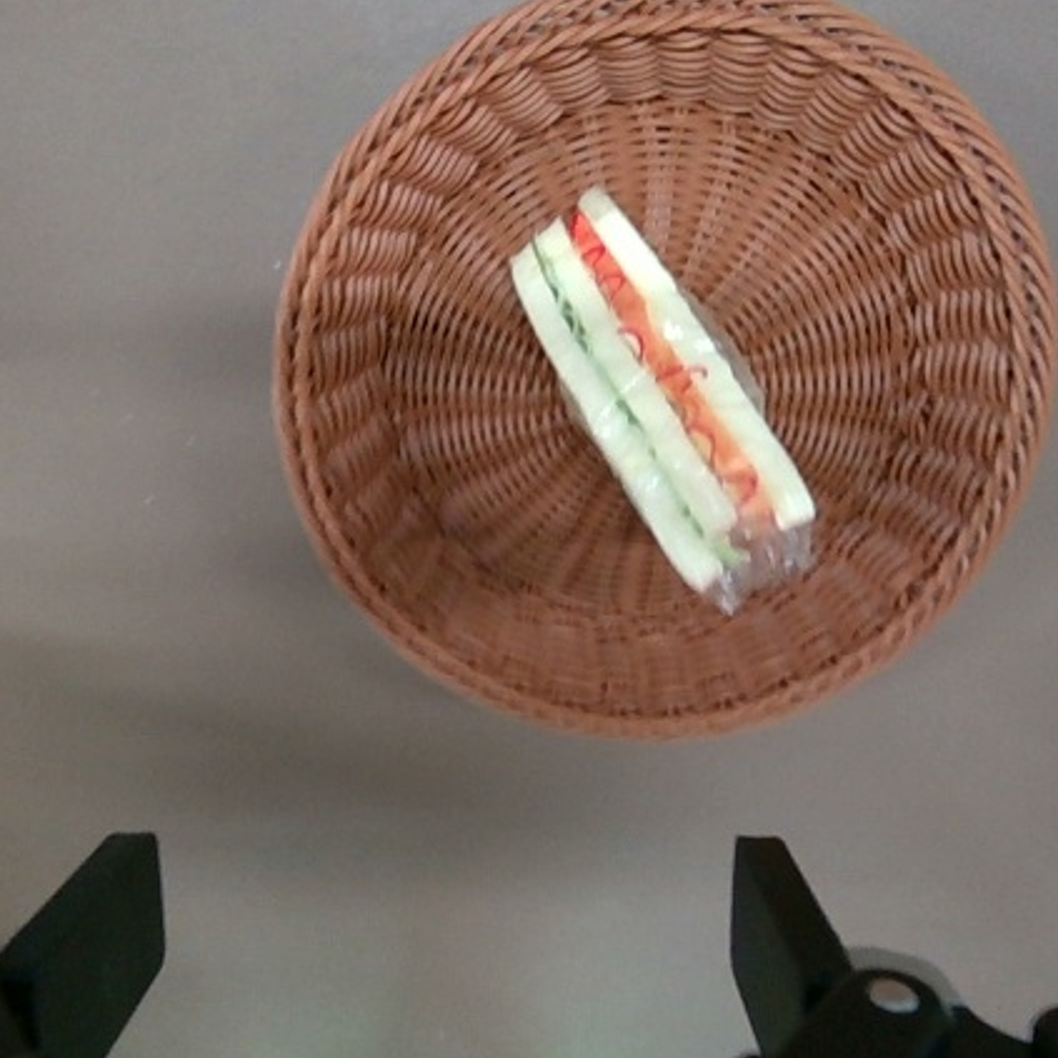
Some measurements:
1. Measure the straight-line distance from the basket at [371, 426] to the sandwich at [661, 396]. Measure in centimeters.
I'd say 13.6 centimeters.
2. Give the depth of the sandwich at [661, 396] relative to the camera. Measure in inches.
12.9 inches from the camera.
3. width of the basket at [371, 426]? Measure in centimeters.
About 28.8 centimeters, judging by the image.
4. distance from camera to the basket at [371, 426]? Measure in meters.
About 0.407 meters from the camera.
